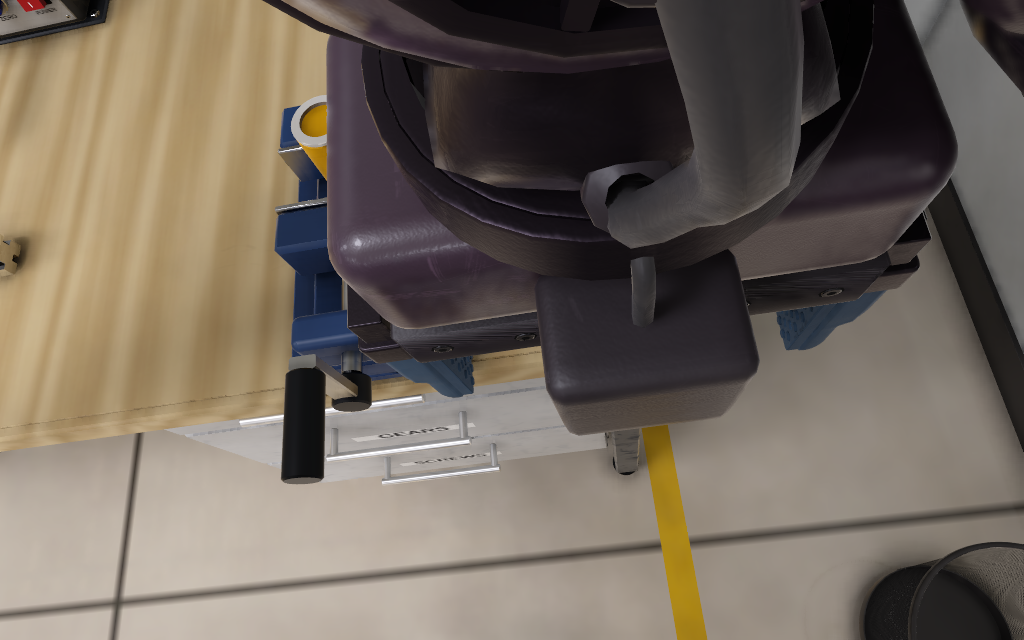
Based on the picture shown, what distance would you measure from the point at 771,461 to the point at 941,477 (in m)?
0.28

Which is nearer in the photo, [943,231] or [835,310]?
[835,310]

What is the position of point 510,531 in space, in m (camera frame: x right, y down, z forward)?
(-0.003, 0.397, 1.246)

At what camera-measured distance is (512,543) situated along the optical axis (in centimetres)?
123.7

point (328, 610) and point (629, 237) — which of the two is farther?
point (328, 610)

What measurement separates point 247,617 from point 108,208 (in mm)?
942

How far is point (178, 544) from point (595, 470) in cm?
85.2

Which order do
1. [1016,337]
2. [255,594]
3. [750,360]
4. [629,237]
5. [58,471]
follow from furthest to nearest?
[58,471] > [255,594] > [1016,337] > [750,360] > [629,237]

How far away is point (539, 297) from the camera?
4.13 inches

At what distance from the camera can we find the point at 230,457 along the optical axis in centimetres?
139.3

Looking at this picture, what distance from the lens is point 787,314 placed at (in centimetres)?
19.0

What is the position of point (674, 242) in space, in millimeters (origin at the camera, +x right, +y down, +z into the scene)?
(20, -10, 82)

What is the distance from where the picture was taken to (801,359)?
1.28 m

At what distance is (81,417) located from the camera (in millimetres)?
541

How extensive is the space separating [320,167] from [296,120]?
33mm

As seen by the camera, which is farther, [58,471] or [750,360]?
[58,471]

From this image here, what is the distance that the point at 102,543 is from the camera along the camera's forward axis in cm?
136.8

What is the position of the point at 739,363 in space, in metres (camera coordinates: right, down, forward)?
(0.033, 0.006, 0.096)

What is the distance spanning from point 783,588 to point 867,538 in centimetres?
17.0

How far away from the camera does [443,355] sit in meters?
0.14

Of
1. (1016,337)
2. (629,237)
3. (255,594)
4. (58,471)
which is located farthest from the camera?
(58,471)

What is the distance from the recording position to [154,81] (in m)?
0.67

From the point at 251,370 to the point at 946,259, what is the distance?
1321 millimetres
